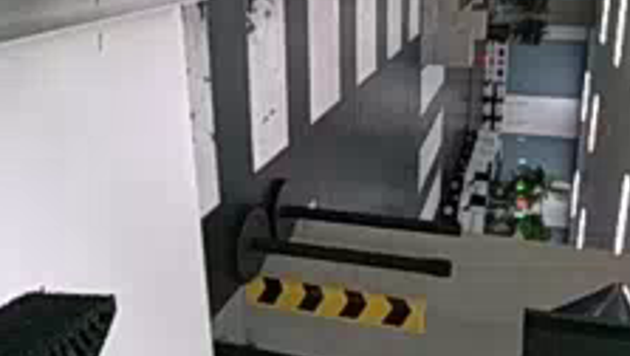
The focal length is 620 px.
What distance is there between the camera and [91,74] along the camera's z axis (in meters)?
0.548

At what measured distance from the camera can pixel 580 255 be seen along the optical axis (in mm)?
2971

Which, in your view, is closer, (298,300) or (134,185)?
(134,185)

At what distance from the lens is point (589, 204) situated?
11.391m

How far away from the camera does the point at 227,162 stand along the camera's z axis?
2510mm

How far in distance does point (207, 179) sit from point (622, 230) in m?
7.520

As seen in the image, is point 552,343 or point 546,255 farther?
point 546,255

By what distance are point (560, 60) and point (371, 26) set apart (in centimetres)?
1093.4

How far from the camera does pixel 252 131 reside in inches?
106.61

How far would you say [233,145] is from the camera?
252.7cm

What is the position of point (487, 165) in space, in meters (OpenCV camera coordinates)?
(3.223, -0.245, 11.343)

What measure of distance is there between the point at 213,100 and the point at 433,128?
6075mm

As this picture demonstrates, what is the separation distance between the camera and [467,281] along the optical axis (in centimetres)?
279.4

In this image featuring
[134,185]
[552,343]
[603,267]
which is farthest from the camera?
[603,267]

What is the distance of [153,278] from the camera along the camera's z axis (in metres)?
0.683

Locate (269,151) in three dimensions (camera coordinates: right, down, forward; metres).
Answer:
(-0.208, -0.131, 2.894)

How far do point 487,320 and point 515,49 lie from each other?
504.78 inches

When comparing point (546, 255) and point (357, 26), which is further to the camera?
point (357, 26)

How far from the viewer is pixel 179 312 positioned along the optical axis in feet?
2.441

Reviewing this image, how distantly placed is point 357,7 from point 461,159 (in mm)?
8221

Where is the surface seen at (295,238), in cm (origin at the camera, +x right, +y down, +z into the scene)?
(-10.2, 31.9, 336.0)

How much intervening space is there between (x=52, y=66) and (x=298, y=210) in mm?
2581

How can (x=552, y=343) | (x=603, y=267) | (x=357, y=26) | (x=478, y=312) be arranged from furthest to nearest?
(x=357, y=26) > (x=603, y=267) > (x=478, y=312) > (x=552, y=343)
